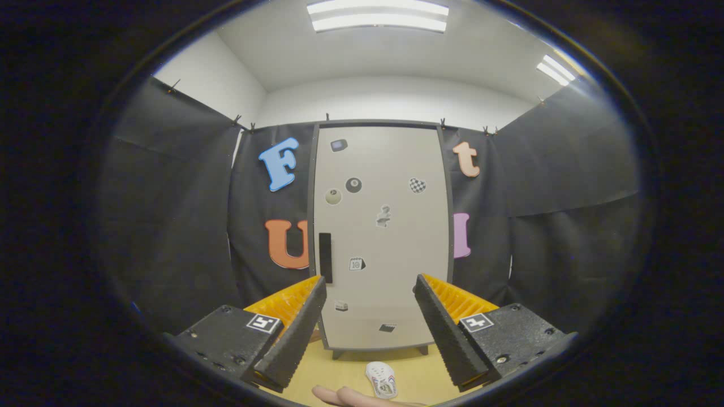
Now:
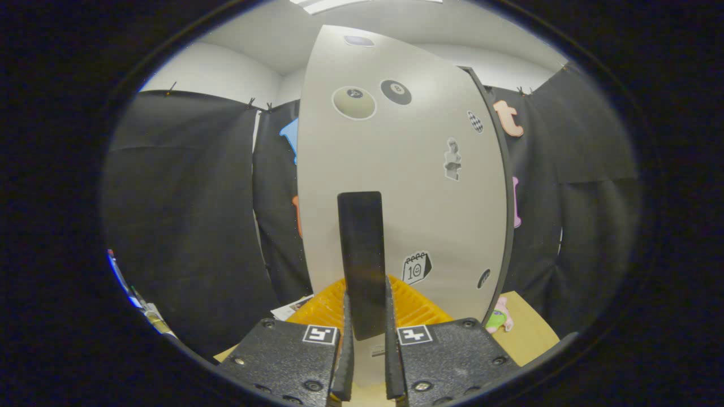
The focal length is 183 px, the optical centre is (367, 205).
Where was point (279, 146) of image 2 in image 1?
[257, 170]
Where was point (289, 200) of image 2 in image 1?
[262, 224]
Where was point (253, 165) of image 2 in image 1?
[230, 185]
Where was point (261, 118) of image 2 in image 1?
[242, 138]
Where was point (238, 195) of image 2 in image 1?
[219, 211]
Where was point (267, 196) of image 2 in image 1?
[243, 216]
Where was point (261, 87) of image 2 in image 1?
[248, 102]
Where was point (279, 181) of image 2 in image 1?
[255, 203]
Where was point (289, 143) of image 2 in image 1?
[267, 169]
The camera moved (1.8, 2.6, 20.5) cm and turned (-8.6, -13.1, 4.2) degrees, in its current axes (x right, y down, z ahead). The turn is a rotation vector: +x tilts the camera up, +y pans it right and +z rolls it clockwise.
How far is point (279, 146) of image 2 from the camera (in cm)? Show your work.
Same point in image 1: (257, 170)
Lens distortion: too large to triangulate
Depth by eye ≈ 91.5 cm
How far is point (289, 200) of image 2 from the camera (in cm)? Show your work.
Same point in image 1: (262, 224)
Lens distortion: too large to triangulate
Depth by eye ≈ 90.9 cm
